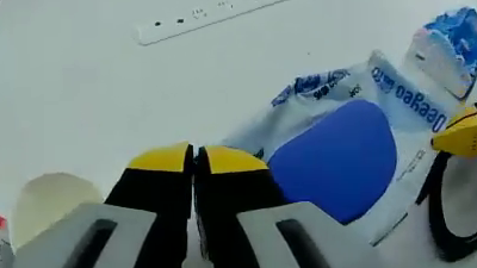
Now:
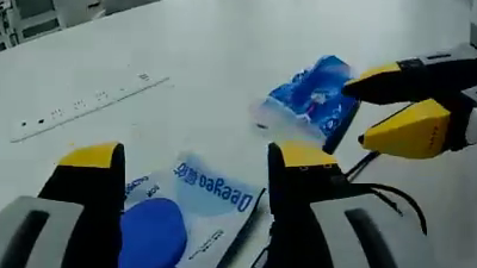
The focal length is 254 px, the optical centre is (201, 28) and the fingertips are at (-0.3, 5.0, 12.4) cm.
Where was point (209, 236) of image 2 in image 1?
[413, 155]
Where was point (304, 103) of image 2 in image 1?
[457, 45]
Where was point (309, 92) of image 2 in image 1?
[461, 36]
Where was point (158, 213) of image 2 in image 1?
[363, 119]
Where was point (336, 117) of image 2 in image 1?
[476, 66]
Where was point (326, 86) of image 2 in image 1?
[471, 35]
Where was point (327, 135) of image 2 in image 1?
[473, 81]
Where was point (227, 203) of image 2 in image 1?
[423, 120]
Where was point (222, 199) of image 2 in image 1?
[419, 116]
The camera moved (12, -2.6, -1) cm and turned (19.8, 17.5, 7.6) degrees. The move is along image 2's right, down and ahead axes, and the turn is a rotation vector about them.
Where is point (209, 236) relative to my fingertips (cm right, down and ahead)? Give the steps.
Same point in image 1: (413, 155)
Lens distortion: too large to triangulate
Depth by eye ≈ 14.3 cm
Right of the camera ≈ 0.6 cm
Down from the camera ≈ 15.6 cm
Offset = (right, down, depth) - fingertips = (0.6, 15.6, 14.3) - (-0.3, 5.0, 12.4) = (0.9, 10.6, 1.9) cm
If I closed now, would that point be between the fingertips? no
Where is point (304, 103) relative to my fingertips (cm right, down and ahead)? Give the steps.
Same point in image 1: (457, 45)
Lens distortion: too large to triangulate
Depth by eye ≈ 24.9 cm
Right of the camera ≈ 11.1 cm
Down from the camera ≈ 8.1 cm
Offset = (right, down, depth) - fingertips = (11.1, 8.1, 24.9) - (-0.3, 5.0, 12.4) = (11.4, 3.1, 12.5) cm
If I closed now, would that point be between the fingertips? no
